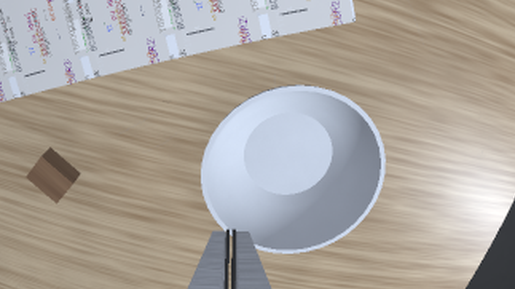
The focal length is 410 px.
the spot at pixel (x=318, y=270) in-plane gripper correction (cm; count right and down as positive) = [7.0, 13.4]
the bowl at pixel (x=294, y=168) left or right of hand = right
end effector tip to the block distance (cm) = 18.1
